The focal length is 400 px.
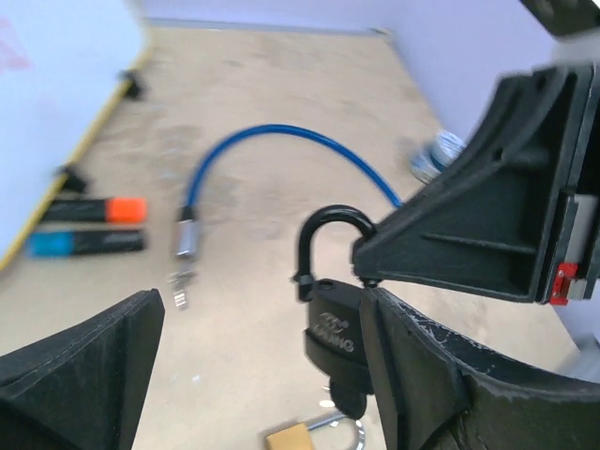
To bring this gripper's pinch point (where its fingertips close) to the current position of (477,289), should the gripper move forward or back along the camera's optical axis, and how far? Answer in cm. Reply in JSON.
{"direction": "forward", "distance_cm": 4.2}

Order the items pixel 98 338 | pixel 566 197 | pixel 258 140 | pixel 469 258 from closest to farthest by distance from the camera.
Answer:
pixel 98 338 → pixel 566 197 → pixel 469 258 → pixel 258 140

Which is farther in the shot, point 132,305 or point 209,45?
point 209,45

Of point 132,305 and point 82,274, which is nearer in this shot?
point 132,305

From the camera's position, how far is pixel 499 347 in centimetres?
61.2

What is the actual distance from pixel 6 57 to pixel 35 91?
3.4 centimetres

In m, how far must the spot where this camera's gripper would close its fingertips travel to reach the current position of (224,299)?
0.309

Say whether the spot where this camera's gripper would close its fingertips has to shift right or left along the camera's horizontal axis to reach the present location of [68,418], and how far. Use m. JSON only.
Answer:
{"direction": "left", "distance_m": 0.035}

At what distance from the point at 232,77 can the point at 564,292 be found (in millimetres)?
541

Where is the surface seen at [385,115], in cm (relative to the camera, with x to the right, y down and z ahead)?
(15.5, -19.9, 74.2)

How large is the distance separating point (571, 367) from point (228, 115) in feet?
2.219

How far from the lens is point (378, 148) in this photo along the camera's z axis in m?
0.690

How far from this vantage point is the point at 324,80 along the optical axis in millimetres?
705

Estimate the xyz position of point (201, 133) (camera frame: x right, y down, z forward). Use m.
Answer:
(-0.131, -0.121, 0.529)

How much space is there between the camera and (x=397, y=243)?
0.194 metres

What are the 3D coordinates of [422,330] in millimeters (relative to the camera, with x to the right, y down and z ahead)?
(30, 26, 100)

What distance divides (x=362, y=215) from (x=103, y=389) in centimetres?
13.8

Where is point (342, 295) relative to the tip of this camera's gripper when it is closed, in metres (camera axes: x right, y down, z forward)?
(0.034, 0.009, 0.053)

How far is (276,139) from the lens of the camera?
23.18 inches

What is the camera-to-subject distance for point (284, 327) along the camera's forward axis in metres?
0.463

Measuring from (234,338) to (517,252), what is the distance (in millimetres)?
318

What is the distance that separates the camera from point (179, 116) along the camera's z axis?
1.722 ft

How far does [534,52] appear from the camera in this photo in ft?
2.269

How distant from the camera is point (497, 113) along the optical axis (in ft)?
0.638

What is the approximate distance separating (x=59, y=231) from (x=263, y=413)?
277mm

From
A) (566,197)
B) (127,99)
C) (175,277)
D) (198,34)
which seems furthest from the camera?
(198,34)
